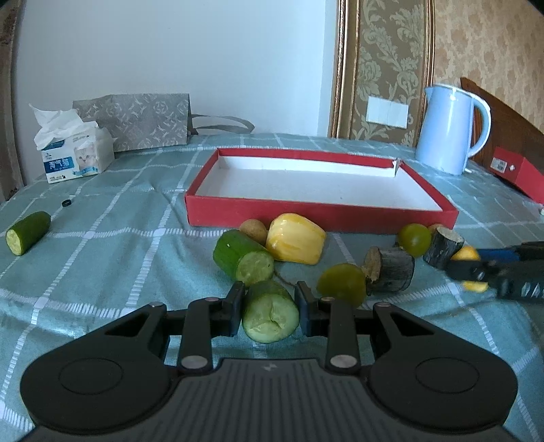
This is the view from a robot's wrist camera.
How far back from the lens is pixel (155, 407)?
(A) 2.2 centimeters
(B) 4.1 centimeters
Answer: (B) 4.1 centimeters
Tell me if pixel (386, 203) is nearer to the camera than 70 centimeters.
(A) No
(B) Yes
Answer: (B) Yes
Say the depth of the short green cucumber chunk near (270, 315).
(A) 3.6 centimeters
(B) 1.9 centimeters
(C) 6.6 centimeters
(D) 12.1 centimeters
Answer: (D) 12.1 centimeters
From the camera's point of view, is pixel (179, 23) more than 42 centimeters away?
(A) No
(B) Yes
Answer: (B) Yes
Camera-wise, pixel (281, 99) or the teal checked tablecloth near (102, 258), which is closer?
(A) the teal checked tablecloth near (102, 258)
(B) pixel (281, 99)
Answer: (A) the teal checked tablecloth near (102, 258)
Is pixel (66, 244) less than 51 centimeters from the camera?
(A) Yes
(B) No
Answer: (A) Yes
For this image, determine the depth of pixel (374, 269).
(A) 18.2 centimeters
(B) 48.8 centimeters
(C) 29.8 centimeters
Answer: (A) 18.2 centimeters
